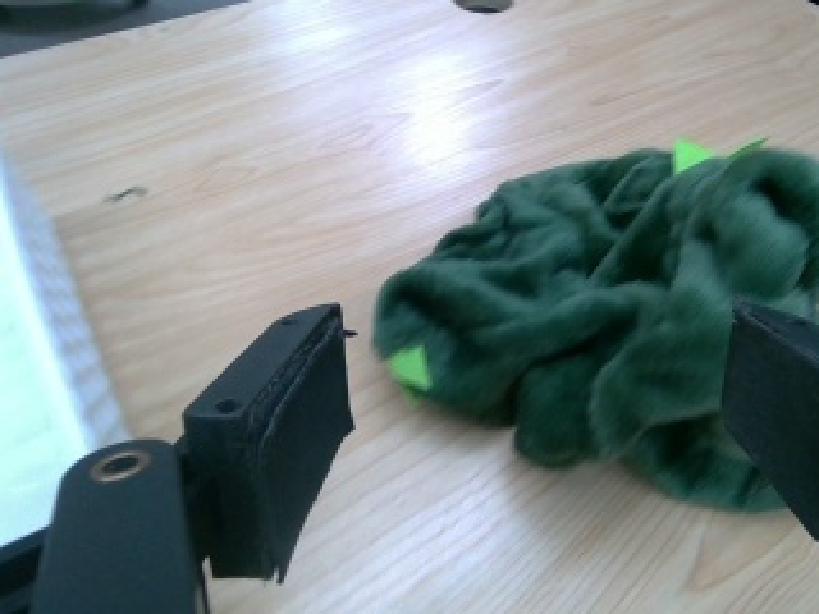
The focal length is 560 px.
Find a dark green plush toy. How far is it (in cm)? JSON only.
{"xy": [551, 326], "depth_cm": 19.3}
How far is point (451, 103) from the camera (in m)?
0.348
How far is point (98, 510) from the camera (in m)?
0.056
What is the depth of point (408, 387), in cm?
22.3
